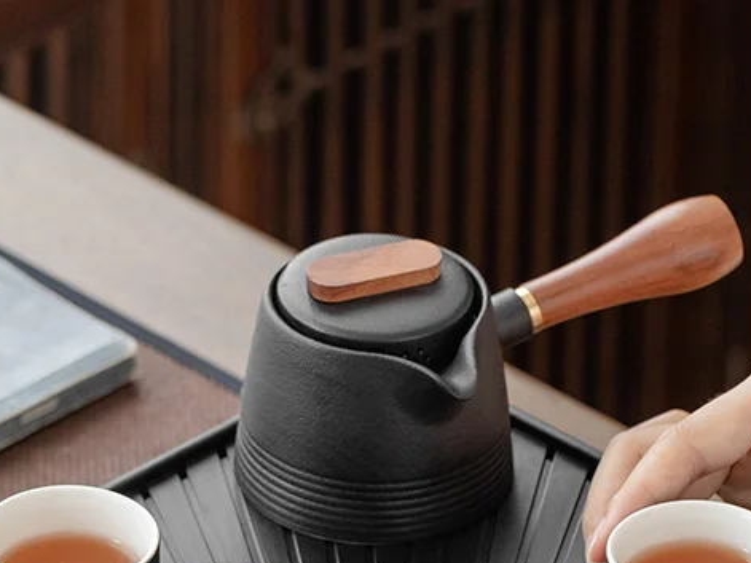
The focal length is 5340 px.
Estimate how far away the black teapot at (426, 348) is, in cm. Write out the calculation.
Edges: (256, 316), (742, 262)
Actual span ~ 15.1 cm
Span in pixels = sqrt((742 - 256)**2 + (316 - 262)**2) = 489 px
Depth = focal length * actual span / span in pixels = 5340 * 15.1 / 489 = 164.9 cm
